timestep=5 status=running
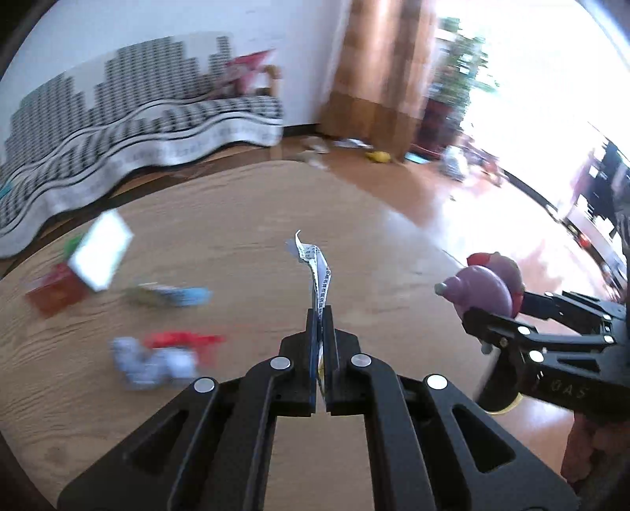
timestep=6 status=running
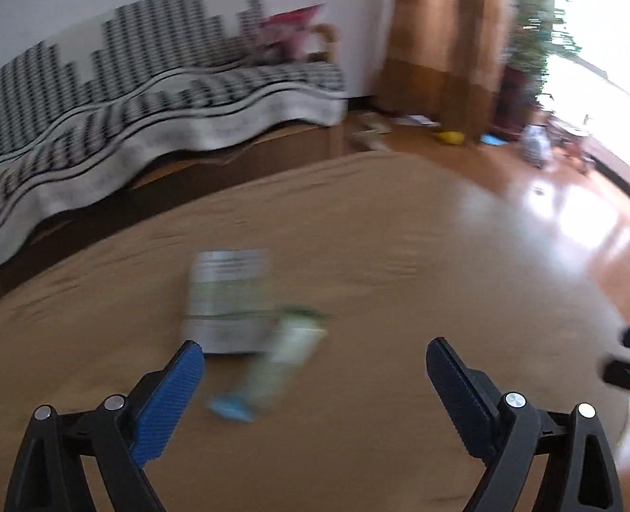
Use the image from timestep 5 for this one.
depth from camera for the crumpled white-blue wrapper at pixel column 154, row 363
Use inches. 6 inches
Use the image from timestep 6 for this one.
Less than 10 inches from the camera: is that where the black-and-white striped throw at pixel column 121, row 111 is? no
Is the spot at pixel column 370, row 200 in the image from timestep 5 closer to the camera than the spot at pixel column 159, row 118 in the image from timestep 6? yes
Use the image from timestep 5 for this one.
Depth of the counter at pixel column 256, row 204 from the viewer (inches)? 14 inches
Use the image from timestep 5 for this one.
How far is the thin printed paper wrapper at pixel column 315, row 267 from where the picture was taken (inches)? 6 inches
